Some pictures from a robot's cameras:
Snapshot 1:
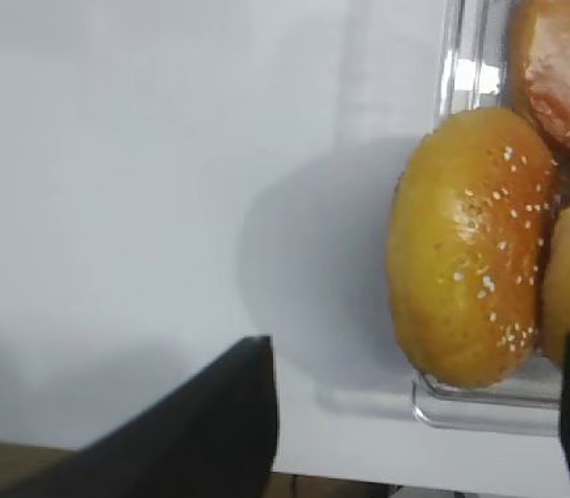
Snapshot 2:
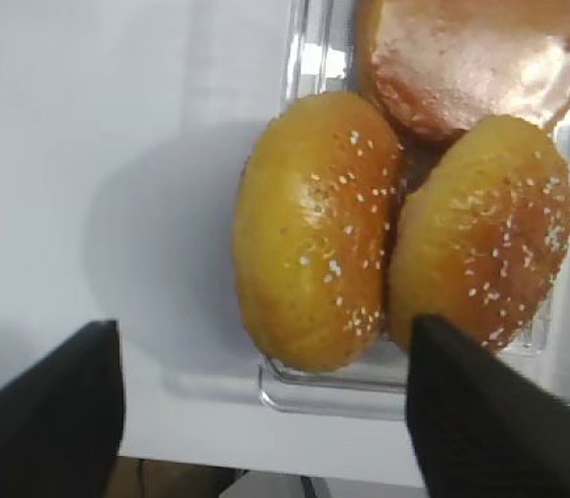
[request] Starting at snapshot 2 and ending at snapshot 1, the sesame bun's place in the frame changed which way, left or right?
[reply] right
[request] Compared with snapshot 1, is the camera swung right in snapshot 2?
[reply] yes
